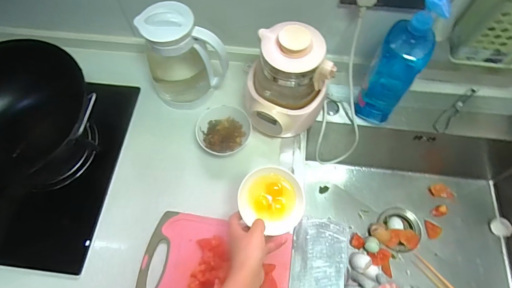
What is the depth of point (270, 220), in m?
0.53
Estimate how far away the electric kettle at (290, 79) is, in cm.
64.0
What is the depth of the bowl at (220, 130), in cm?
69.3
